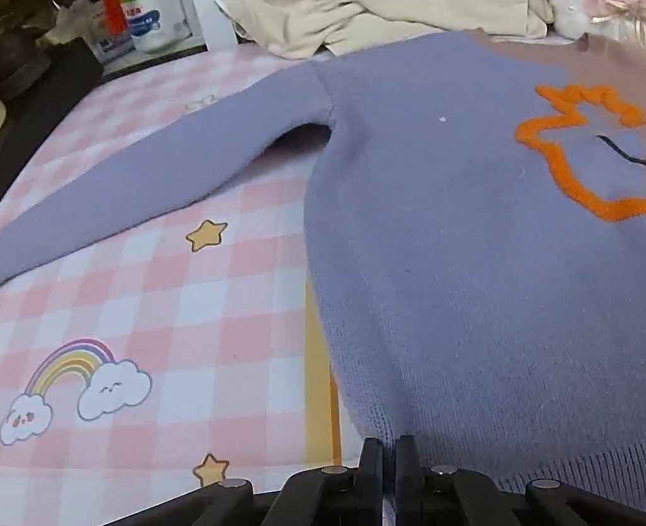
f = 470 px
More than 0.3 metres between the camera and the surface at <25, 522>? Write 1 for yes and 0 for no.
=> 0
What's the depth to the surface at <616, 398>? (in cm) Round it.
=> Close to 15 centimetres.
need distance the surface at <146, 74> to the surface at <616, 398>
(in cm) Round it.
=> I'd say 56 centimetres.
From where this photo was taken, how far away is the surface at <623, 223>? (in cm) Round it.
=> 20 centimetres.
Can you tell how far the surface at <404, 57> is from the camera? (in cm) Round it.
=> Approximately 36 centimetres.
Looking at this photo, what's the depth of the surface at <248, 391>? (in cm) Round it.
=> Its depth is about 19 centimetres.
